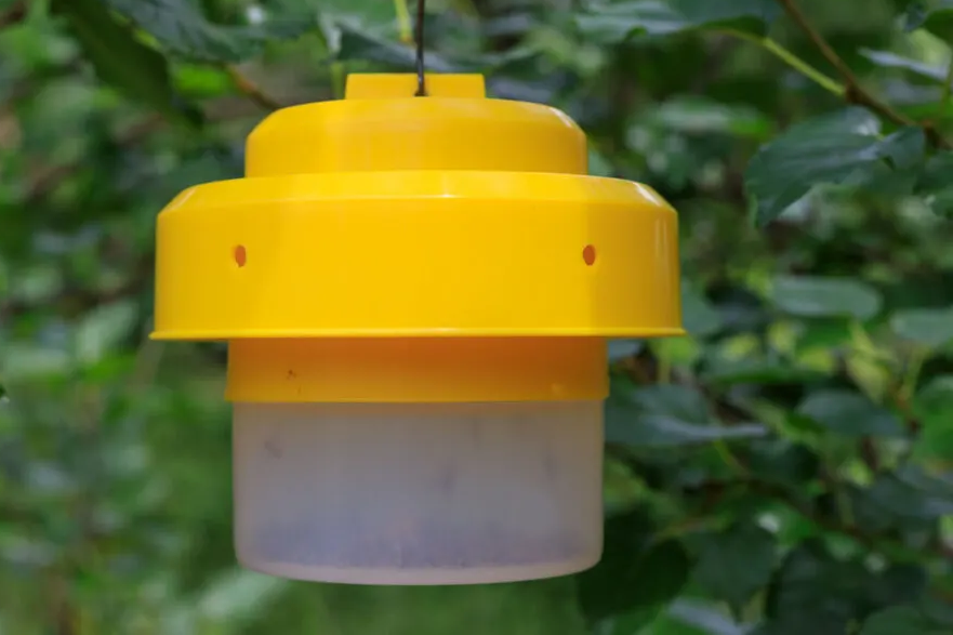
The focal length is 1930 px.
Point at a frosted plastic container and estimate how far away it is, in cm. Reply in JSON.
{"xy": [417, 490], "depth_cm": 61.6}
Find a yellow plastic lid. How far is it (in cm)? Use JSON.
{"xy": [414, 238], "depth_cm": 57.8}
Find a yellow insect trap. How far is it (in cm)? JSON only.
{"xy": [419, 331], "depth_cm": 57.4}
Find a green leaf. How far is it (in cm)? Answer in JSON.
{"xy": [831, 161], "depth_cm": 65.7}
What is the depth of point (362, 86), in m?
0.65
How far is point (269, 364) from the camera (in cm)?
62.6
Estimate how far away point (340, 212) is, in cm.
58.0
